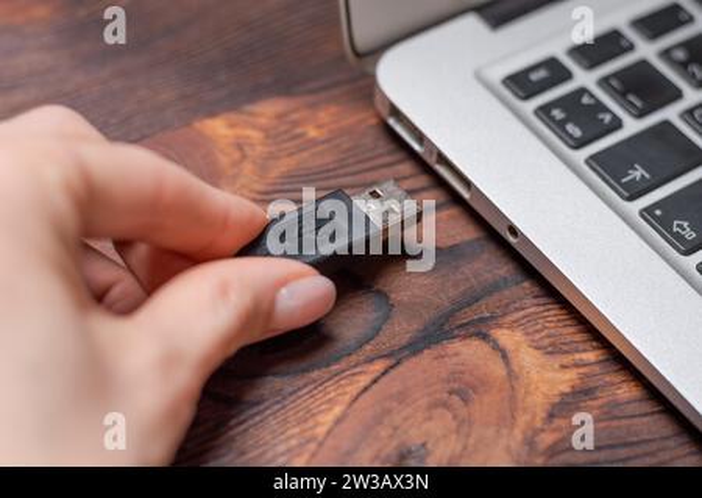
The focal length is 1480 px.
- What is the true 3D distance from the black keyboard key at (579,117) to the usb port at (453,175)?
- 3.1 cm
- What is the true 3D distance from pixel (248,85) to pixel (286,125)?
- 1.8 cm
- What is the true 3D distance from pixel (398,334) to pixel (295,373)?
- 2.4 cm
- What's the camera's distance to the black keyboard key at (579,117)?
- 33.3 cm
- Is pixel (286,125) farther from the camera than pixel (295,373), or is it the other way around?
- pixel (286,125)
